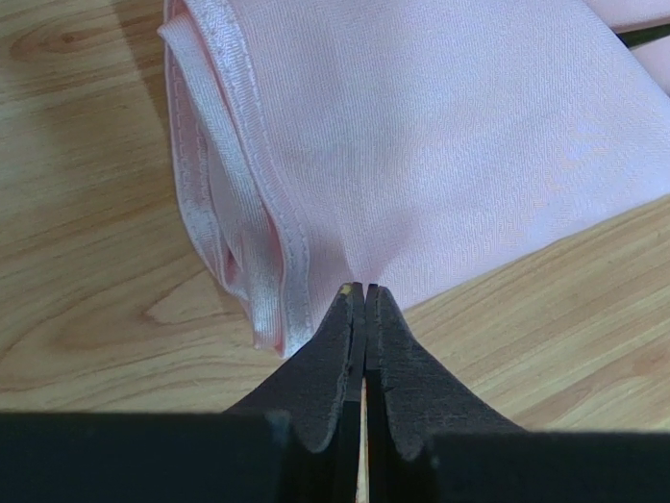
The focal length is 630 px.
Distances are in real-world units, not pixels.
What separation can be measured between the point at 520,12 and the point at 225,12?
0.069 metres

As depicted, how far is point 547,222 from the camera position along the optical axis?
168 millimetres

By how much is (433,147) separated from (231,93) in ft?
0.164

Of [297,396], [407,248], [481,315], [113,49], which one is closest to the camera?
[297,396]

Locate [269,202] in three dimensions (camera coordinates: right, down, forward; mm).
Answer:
(-14, -11, 135)

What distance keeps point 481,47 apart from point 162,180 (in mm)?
80

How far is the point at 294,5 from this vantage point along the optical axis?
0.128m

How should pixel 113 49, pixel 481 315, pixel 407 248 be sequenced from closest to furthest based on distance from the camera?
pixel 113 49
pixel 407 248
pixel 481 315

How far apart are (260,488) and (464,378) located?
7.56 inches

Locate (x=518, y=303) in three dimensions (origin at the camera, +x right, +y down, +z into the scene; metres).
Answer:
(0.063, 0.018, 0.210)

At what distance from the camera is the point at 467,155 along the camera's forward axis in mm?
151

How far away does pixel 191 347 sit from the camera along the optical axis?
16.9cm

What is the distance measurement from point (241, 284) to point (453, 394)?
0.076 metres

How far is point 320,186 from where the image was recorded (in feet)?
0.462

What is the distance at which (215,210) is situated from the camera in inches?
5.69

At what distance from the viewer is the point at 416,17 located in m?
0.136

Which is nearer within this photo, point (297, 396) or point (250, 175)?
point (297, 396)

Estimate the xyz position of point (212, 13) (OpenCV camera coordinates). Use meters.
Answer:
(-0.024, -0.046, 0.121)

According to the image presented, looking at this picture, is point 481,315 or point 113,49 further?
point 481,315

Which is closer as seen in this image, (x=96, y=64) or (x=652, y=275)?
(x=96, y=64)

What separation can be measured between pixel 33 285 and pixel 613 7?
0.535 ft

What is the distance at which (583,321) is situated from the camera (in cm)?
22.7

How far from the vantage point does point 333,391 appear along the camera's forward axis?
8.6 cm
